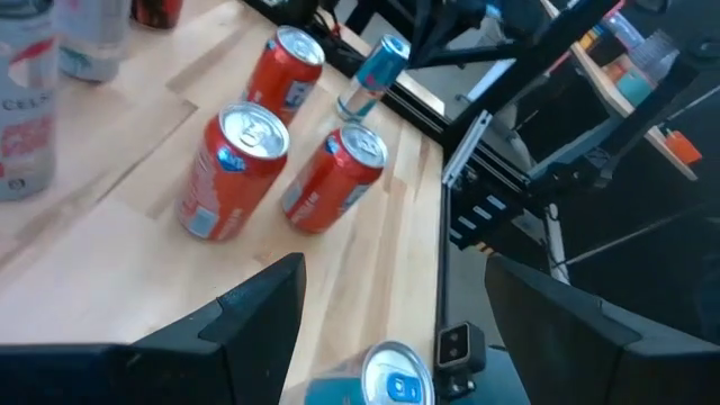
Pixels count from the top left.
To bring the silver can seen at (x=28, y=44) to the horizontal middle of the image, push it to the right.
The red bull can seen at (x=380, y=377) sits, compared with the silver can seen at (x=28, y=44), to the right in the photo.
